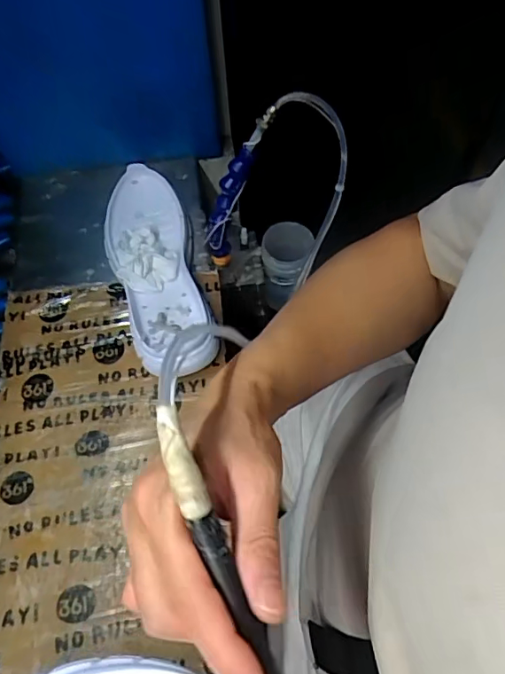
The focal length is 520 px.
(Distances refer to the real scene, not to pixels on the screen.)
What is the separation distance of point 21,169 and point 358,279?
55.5 cm

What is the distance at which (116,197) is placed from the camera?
66.3 cm

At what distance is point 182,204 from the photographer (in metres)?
0.66

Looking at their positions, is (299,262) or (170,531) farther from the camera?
(299,262)

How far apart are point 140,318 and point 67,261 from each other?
0.520 feet

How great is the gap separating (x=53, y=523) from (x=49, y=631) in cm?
9.0

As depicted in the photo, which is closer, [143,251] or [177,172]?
[143,251]

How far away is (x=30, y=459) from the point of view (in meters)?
0.52

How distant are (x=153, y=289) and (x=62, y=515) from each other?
9.93 inches

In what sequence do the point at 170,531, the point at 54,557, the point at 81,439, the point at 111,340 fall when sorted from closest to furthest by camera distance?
1. the point at 170,531
2. the point at 54,557
3. the point at 81,439
4. the point at 111,340

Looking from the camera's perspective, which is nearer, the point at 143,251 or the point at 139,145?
the point at 143,251

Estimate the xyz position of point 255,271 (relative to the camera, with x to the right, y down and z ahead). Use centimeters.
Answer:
(0.4, -8.7, 69.3)

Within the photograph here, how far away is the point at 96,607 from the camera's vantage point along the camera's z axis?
18.03 inches

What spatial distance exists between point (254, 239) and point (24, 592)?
49.7 cm

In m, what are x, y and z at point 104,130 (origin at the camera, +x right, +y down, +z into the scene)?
(-0.185, -0.258, 0.652)

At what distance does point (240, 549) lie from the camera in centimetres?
22.6

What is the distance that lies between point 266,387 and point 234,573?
108 mm

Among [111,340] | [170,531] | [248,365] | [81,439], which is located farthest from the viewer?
[111,340]

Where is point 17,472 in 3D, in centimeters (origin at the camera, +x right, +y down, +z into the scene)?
(-23.2, 13.3, 51.4)

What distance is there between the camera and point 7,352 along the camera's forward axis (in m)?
0.58

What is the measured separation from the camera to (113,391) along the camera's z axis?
0.55 meters

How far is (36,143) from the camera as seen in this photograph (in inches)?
26.53

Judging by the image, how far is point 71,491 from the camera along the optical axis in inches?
19.77
